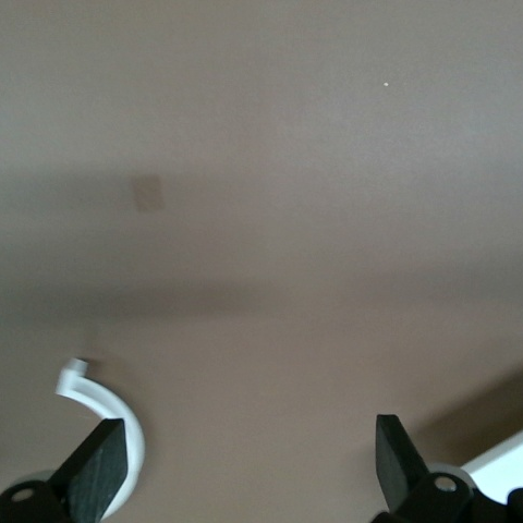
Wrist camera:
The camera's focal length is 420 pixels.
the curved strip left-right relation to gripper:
Left
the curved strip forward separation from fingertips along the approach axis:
205 millimeters
